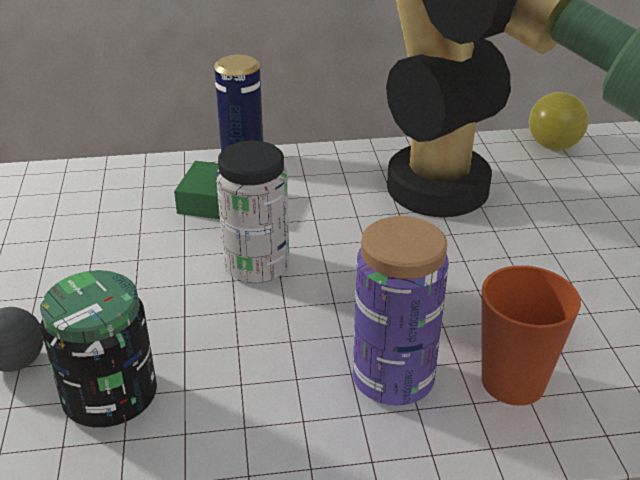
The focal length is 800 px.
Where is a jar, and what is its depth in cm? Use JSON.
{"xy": [98, 348], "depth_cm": 60.0}
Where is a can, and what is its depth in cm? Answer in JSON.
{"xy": [238, 99], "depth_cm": 92.2}
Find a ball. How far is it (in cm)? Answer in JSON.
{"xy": [558, 121], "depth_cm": 98.0}
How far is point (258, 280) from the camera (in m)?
0.80
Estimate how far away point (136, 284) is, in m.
0.81
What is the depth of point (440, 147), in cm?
87.5
